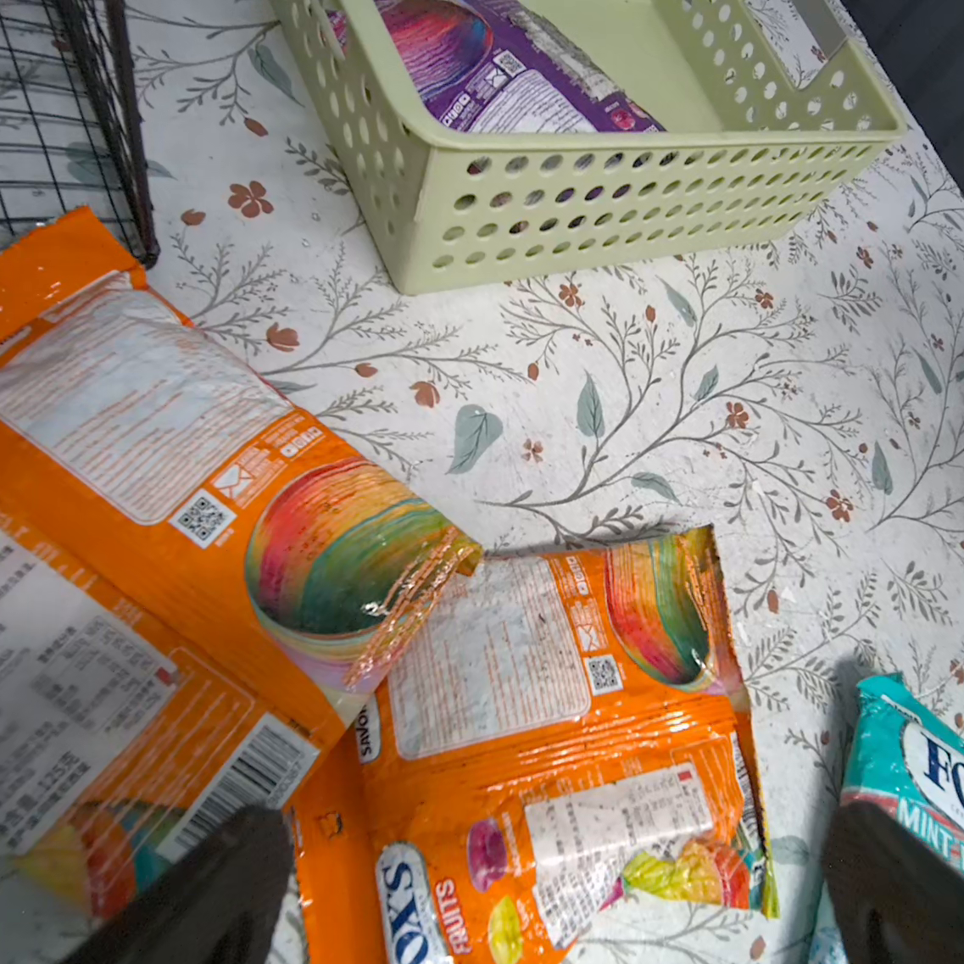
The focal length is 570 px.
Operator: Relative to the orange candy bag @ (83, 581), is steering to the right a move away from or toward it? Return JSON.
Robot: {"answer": "away from"}
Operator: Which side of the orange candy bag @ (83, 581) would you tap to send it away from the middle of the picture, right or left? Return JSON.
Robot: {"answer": "right"}
